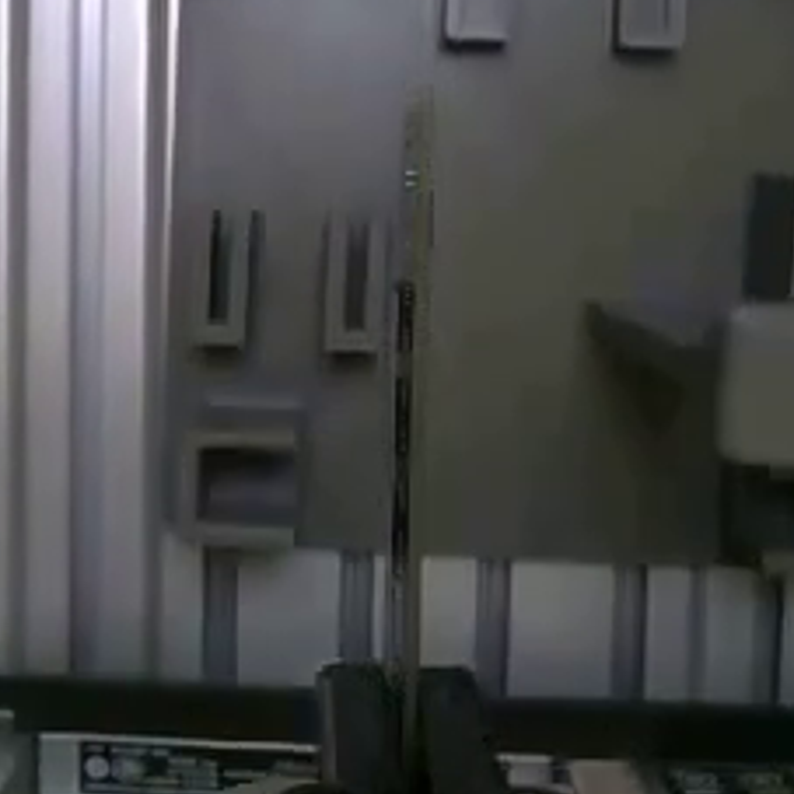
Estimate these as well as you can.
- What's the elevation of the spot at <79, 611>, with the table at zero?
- 0.0 cm.
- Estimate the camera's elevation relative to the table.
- 39.2 cm.
